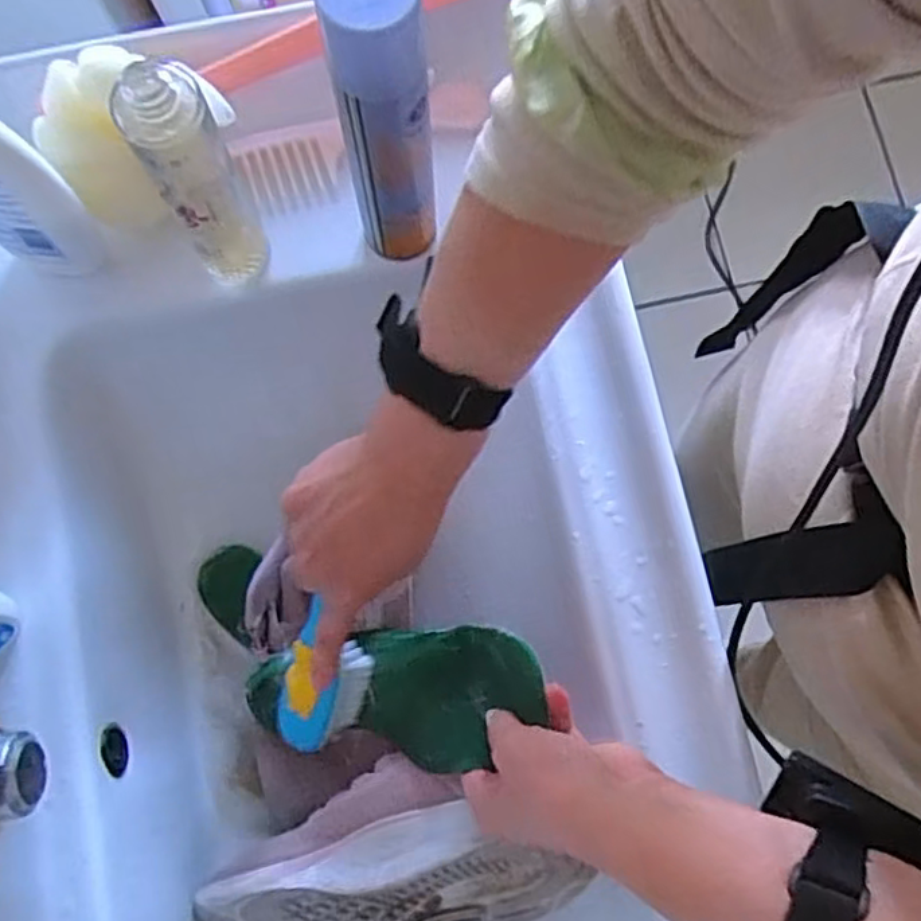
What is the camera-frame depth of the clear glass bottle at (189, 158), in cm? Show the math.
Edges: (140, 58), (234, 284)
Real span across the view ≈ 13.0 cm
Span in pixels = sqrt((234 - 140)^2 + (284 - 58)^2) = 245 px
Focal length ≈ 830 px
Distance from the camera = focal length * real span / span in pixels = 830 * 13.0 / 245 = 44.0 cm
